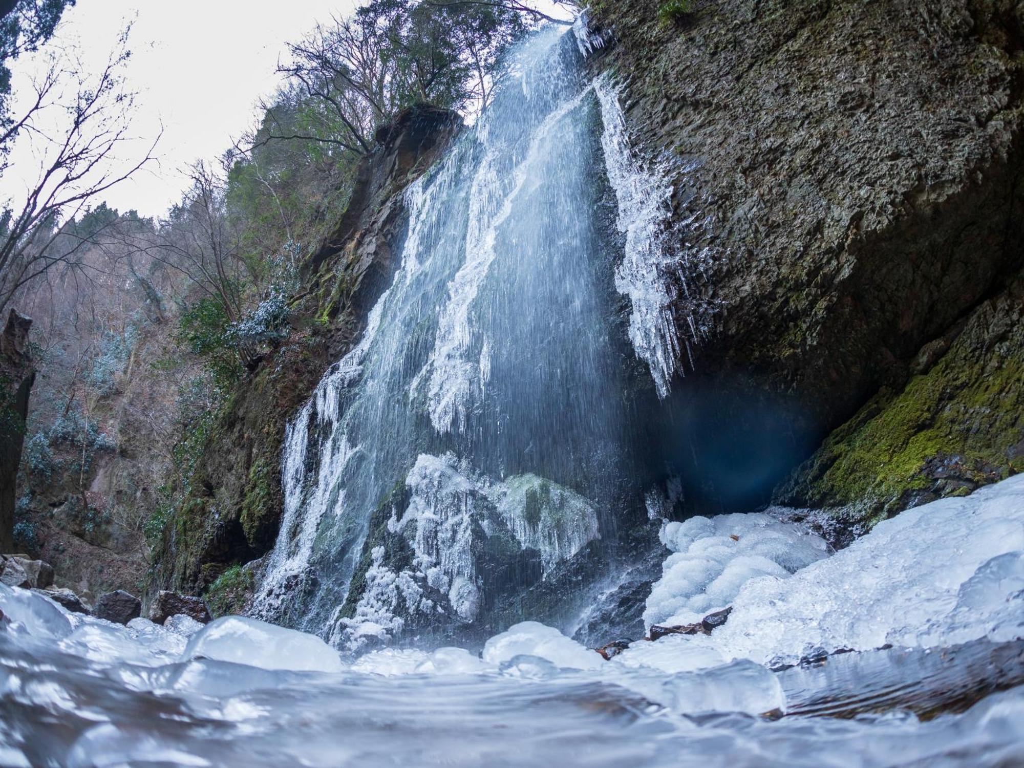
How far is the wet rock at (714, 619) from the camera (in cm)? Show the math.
Edge pixels: (702, 628), (732, 608)
Actual size: about 19.3 cm
Size in pixels = sqrt((732 - 702)^2 + (628 - 608)^2) = 36 px
Focal length: about 610 px
Depth = focal length * actual size / size in pixels = 610 * 19.3 / 36 = 327.0 cm
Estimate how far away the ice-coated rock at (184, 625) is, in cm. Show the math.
Edge pixels: (167, 617), (196, 632)
Actual size: about 30.8 cm
Size in pixels = sqrt((196 - 167)^2 + (632 - 617)^2) = 33 px
Depth = focal length * actual size / size in pixels = 610 * 30.8 / 33 = 569.3 cm
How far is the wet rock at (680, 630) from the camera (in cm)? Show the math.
Edge pixels: (648, 633), (710, 629)
Actual size: about 33.5 cm
Size in pixels = sqrt((710 - 648)^2 + (633 - 629)^2) = 62 px
Depth = focal length * actual size / size in pixels = 610 * 33.5 / 62 = 329.6 cm
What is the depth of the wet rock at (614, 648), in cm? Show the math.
Edge pixels: (599, 654), (630, 640)
Actual size: about 17.8 cm
Size in pixels = sqrt((630 - 599)^2 + (654 - 640)^2) = 34 px
Depth = focal length * actual size / size in pixels = 610 * 17.8 / 34 = 319.4 cm
